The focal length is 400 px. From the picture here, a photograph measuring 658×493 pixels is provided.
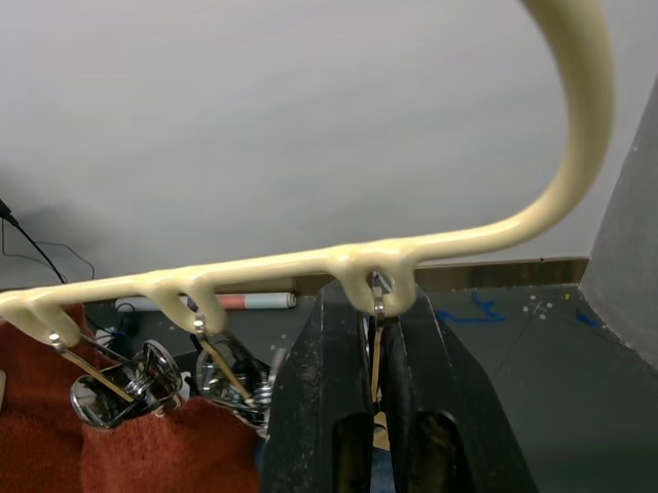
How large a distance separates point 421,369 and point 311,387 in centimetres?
1.8

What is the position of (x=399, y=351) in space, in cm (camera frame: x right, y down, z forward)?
(1.2, 1.9, 7.1)

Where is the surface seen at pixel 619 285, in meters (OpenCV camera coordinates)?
(0.644, 0.087, 0.885)

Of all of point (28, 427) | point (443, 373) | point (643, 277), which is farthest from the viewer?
point (643, 277)

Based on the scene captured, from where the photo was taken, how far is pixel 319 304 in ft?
0.265

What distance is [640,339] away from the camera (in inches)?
33.84

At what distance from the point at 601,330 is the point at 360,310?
1.051 m

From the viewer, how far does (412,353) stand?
0.068 meters

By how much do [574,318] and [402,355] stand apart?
1043 mm

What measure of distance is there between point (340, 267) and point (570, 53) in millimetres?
47

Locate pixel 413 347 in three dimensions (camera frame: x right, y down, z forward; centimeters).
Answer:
(1.4, 1.8, 6.9)

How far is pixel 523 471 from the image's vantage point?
5.5cm

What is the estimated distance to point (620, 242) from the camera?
2.815ft

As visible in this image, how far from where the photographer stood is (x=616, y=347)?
88.2 centimetres

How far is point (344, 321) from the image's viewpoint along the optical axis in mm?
76

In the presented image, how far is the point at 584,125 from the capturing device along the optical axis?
0.060 m

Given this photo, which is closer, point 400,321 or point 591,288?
point 400,321

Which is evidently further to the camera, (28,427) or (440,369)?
(28,427)

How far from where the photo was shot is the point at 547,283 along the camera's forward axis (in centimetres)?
100.7

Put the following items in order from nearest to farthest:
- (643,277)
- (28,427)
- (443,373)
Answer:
(443,373) → (28,427) → (643,277)

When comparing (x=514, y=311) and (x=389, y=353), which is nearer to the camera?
(x=389, y=353)

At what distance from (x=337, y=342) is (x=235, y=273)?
0.077ft
